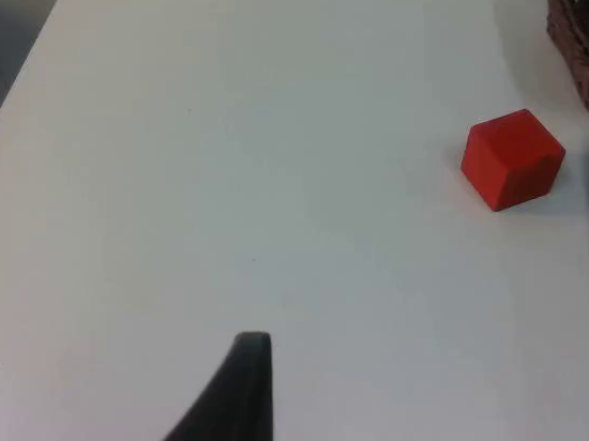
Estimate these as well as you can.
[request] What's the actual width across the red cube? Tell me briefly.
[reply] About 73mm.
